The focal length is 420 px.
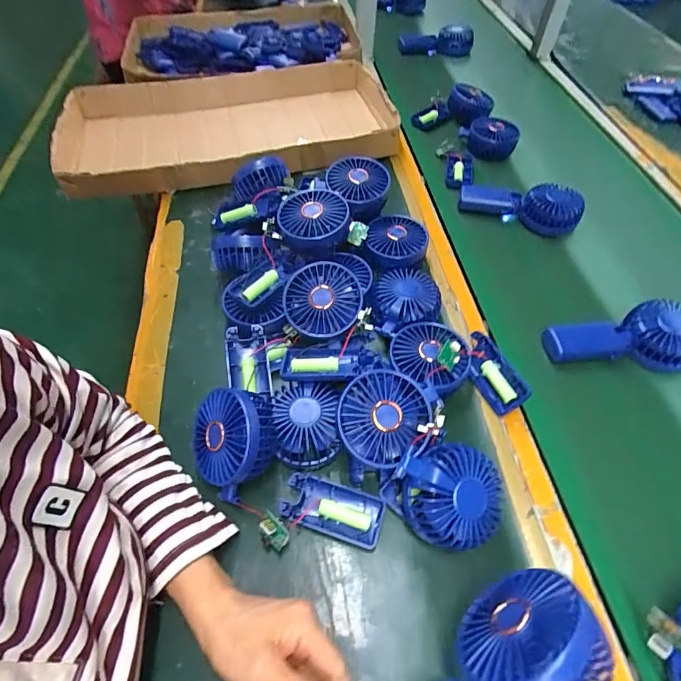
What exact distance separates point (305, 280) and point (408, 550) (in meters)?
0.29

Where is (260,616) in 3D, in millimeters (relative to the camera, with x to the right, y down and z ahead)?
(-56, 193, 297)

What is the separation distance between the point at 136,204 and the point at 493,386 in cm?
183.3

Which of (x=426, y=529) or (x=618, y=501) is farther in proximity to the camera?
(x=618, y=501)

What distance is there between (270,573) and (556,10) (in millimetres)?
1269

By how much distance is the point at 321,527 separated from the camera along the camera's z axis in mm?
387

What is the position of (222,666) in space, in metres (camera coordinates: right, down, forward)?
(-0.079, 0.219, 0.284)

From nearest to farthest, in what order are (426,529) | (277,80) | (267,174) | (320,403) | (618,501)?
(426,529) → (320,403) → (618,501) → (267,174) → (277,80)

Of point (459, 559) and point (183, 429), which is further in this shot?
point (183, 429)

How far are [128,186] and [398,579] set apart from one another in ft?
2.21

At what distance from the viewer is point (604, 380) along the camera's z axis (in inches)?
20.75

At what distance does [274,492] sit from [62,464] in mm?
205

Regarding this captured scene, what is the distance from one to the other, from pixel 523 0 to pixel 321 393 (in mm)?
1585

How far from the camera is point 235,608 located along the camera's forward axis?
0.30 m

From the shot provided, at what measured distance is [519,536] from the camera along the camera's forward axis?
15.25 inches

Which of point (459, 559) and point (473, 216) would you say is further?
point (473, 216)

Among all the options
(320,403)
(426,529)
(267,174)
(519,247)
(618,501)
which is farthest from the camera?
(519,247)

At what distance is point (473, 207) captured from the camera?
0.68m

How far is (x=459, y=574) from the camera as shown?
1.231 feet

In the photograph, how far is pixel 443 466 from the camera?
0.36 m

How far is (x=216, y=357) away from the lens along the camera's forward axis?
1.663ft

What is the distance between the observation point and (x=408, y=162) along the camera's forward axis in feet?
2.54

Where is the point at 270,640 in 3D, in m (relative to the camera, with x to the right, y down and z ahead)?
(-0.047, 0.202, 0.285)
